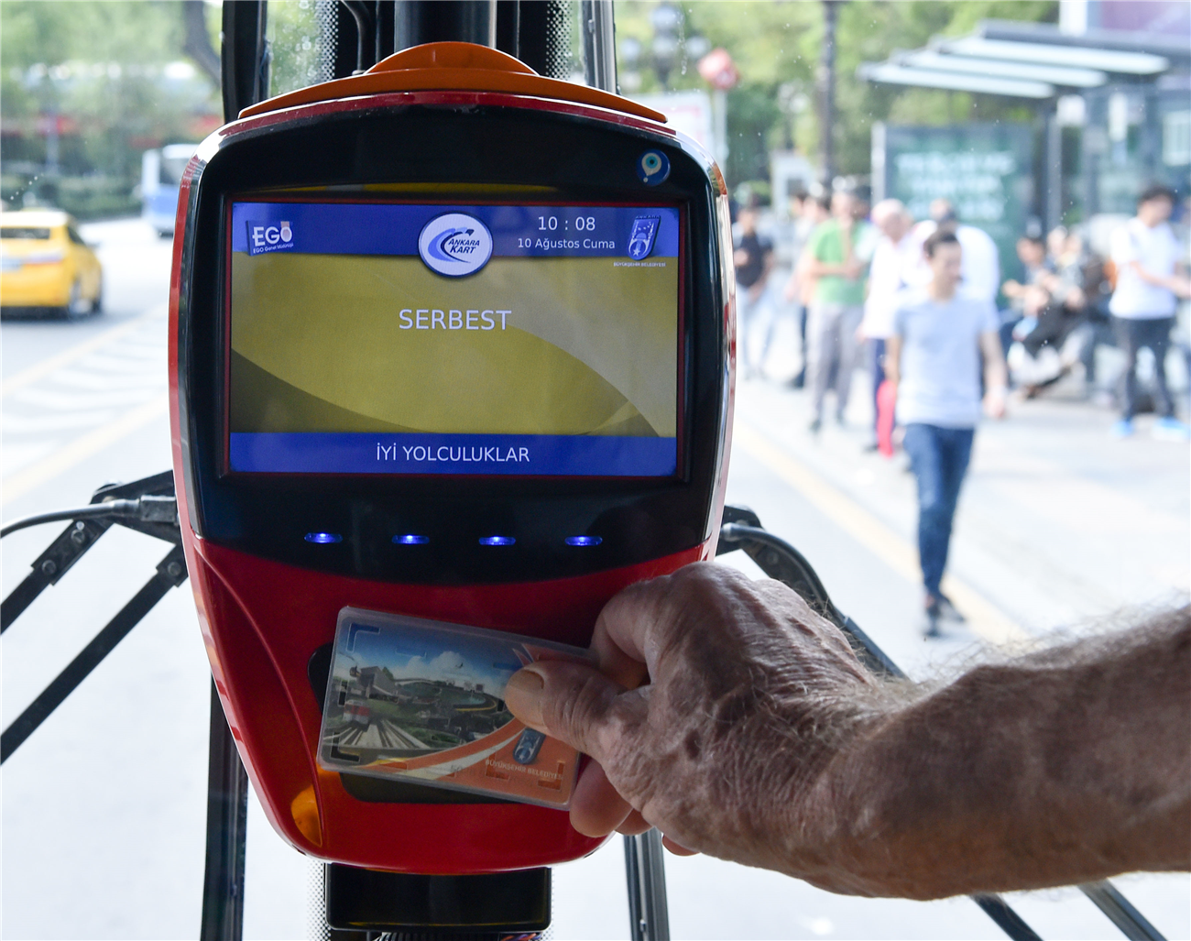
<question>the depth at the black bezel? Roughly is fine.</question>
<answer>0.65 m</answer>
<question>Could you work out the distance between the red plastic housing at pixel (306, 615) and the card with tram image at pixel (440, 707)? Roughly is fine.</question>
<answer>0.06 m</answer>
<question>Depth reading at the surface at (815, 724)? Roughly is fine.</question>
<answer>0.57 m</answer>
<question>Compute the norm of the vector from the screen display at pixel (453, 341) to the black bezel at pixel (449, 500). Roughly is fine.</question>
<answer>0.06 m</answer>
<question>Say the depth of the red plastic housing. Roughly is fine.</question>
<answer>0.66 m</answer>
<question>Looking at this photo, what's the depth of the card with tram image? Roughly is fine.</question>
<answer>0.65 m</answer>
